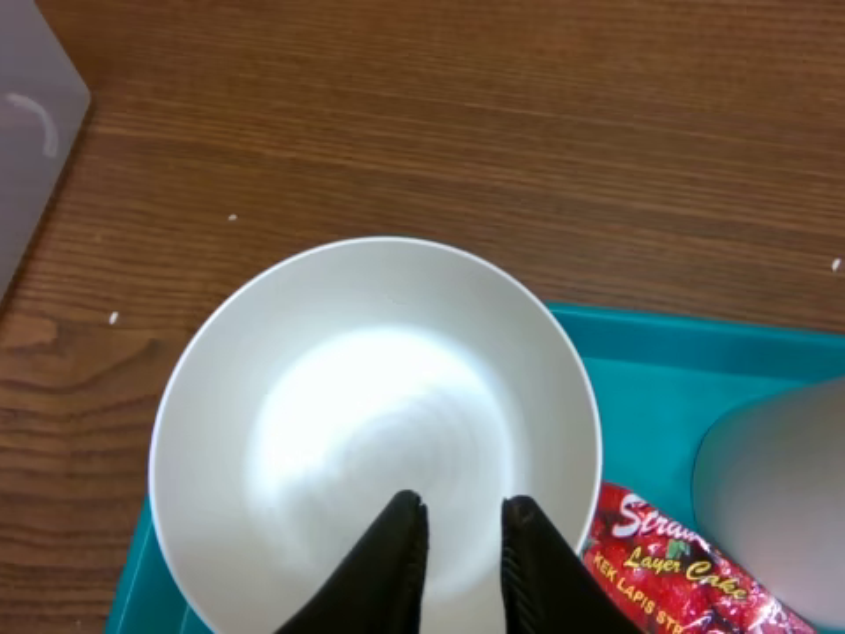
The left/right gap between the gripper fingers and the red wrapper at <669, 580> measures 6 cm right.
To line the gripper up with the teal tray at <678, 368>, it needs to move 8 cm right.
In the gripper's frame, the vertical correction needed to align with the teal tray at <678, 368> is 4 cm down.
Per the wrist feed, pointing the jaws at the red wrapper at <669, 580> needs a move down.
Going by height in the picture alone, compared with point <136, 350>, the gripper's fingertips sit lower.
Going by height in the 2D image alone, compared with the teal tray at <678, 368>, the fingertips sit lower.
